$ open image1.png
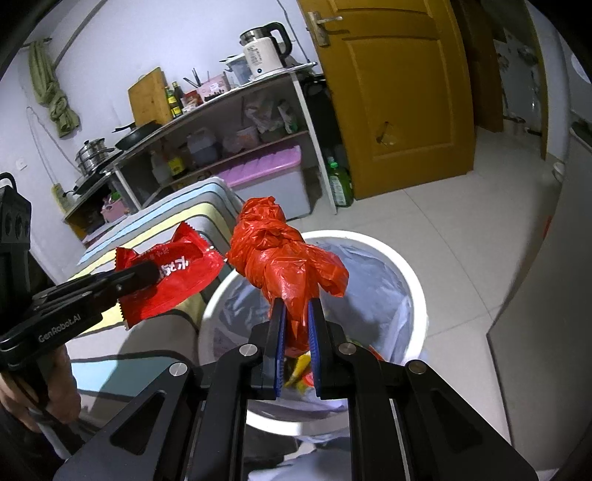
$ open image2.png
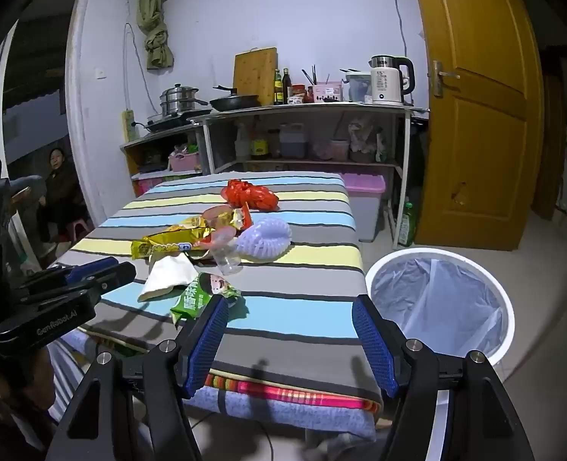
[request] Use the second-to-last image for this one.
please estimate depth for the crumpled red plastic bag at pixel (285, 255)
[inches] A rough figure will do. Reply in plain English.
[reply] I'd say 5 inches.
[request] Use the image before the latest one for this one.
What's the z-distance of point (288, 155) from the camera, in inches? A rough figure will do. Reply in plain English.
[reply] I'd say 41 inches.
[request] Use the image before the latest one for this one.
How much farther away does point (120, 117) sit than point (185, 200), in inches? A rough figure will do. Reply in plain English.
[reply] 23 inches behind.
